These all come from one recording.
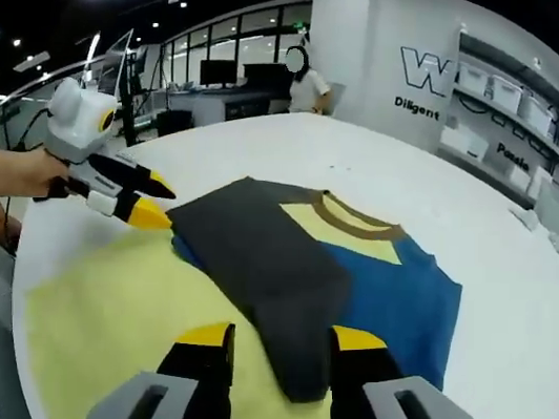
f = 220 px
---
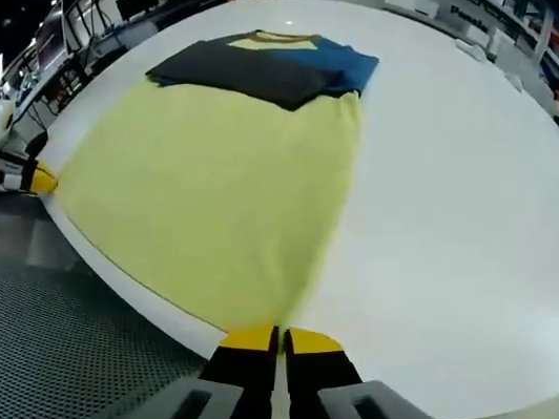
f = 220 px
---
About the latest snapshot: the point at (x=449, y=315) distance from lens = 11.0 cm
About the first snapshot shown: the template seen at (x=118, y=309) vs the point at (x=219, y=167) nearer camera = the template seen at (x=118, y=309)
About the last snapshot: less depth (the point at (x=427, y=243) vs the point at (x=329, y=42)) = the point at (x=427, y=243)
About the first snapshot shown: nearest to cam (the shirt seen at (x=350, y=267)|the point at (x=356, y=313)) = the point at (x=356, y=313)
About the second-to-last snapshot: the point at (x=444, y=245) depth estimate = 26.0 cm
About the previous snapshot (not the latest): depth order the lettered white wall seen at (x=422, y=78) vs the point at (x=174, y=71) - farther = the point at (x=174, y=71)
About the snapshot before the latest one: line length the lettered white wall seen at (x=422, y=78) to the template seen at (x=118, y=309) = 275.9 cm
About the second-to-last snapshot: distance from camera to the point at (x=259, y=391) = 11.1 cm
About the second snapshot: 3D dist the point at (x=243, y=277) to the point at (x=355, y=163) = 12.5 cm
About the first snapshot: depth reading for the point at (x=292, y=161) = 44.8 cm
